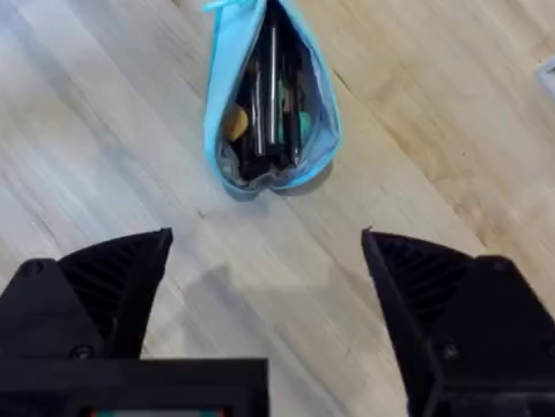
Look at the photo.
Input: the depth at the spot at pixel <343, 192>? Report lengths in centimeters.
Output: About 45.1 centimeters.
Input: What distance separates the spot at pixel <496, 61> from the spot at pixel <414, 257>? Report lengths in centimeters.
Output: About 42.6 centimeters.
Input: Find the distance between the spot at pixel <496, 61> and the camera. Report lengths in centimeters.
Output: About 48.5 centimeters.
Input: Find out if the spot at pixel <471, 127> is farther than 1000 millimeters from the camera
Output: Nope.
